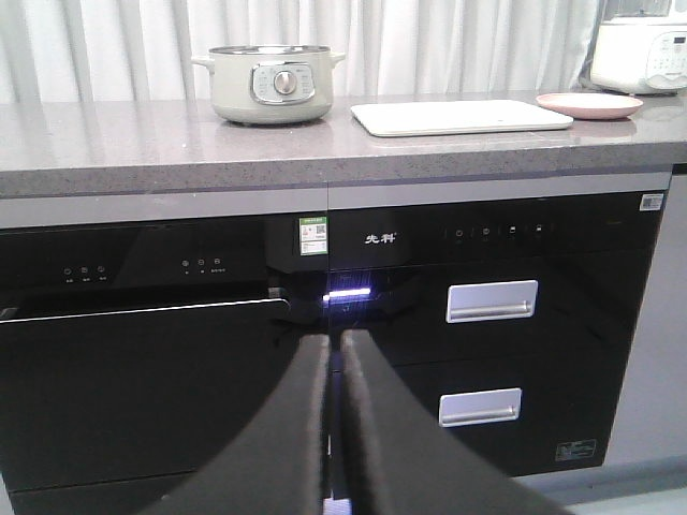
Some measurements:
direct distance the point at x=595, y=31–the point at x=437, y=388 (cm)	103.6
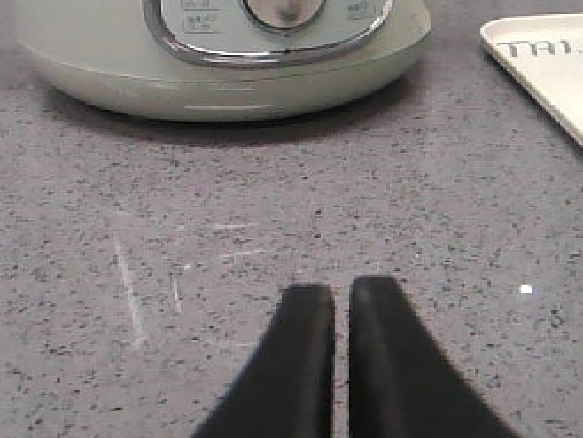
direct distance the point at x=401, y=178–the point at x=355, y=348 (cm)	31.4
